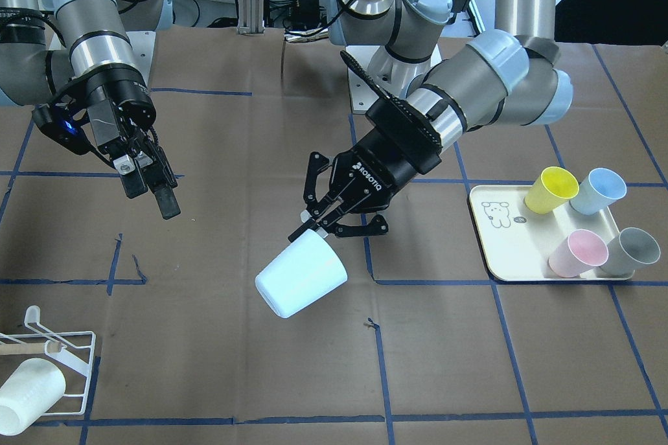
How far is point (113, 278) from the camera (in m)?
0.844
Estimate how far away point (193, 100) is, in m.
1.073
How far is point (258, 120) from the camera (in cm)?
105.1
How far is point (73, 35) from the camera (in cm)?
54.1
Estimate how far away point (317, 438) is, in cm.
72.4
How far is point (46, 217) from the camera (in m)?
0.901
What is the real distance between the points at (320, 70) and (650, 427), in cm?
96.4
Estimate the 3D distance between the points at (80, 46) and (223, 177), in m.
0.459
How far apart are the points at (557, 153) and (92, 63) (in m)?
1.003
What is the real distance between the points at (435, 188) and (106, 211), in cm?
69.6
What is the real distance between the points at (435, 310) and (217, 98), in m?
0.679
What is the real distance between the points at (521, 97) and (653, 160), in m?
0.701
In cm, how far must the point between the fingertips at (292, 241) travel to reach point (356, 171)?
10.9
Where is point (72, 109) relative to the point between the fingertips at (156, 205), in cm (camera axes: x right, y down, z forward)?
-11.2, -11.7, 4.0
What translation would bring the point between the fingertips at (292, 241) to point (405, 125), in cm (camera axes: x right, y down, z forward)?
10.9, -11.8, -8.4
